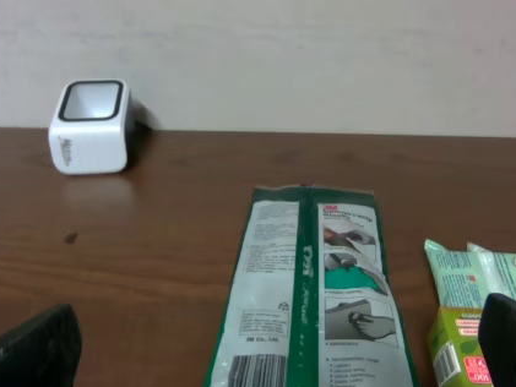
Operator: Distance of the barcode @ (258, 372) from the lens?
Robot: 252 millimeters, roughly.
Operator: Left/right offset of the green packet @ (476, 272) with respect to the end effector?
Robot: 164 millimeters to the right to line up with the green packet @ (476, 272).
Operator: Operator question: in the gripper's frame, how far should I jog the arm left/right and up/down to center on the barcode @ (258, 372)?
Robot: To center the barcode @ (258, 372) on the tool axis, the gripper moves 10 millimeters to the left and 140 millimeters down.
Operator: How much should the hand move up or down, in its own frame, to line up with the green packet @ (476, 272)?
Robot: The up/down offset of the green packet @ (476, 272) from the tool axis, in the gripper's own frame, is 123 millimeters down.
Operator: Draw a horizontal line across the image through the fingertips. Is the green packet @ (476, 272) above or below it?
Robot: In the image, the green packet @ (476, 272) is above the fingertips.
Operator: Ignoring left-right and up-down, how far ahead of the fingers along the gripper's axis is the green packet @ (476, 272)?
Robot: Roughly 192 millimeters.
